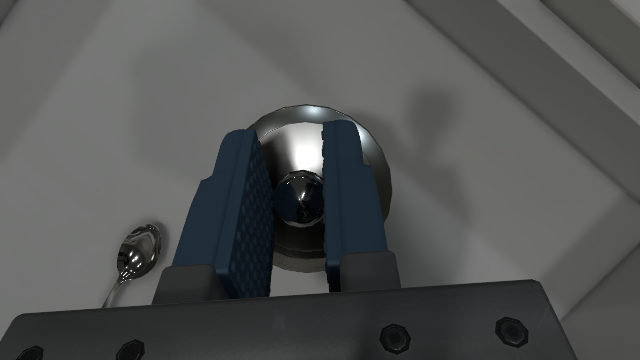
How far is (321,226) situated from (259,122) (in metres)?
0.047

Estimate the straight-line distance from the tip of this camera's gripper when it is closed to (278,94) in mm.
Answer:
146

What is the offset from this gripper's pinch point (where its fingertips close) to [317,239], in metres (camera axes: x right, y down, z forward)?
(0.007, 0.027, 0.019)

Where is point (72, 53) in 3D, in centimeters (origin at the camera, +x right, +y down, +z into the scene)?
(-17.4, -8.9, 26.8)

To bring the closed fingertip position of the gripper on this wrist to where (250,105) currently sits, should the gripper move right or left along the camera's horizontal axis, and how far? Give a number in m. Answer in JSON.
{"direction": "left", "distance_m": 0.041}

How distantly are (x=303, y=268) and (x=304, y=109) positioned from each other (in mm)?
63

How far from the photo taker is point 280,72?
26.2 centimetres

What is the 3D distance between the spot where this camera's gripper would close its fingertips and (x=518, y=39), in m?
0.140

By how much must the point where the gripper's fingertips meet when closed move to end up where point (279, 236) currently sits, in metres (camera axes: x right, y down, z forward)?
(-0.008, 0.026, 0.020)

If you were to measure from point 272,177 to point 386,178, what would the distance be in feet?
0.145

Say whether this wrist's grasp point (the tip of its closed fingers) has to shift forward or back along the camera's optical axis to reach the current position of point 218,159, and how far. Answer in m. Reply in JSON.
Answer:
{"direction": "back", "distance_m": 0.022}

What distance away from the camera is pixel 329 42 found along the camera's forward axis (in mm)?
258

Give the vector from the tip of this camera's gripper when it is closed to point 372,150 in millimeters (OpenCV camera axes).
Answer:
(28, -8, 15)

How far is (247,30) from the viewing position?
0.260m

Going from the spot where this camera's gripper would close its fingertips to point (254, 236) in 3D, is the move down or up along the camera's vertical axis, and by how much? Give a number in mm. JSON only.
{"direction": "down", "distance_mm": 19}

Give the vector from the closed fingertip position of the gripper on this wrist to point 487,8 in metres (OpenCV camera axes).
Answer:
(0.090, -0.081, 0.057)

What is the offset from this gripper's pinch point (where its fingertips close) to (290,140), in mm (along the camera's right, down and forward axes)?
(-4, -11, 15)

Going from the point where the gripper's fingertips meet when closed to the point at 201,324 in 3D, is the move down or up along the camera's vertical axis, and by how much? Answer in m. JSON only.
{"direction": "down", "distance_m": 0.028}

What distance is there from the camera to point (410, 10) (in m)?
0.252

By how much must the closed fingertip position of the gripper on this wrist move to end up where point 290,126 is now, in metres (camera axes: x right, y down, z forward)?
(-0.004, -0.017, 0.015)
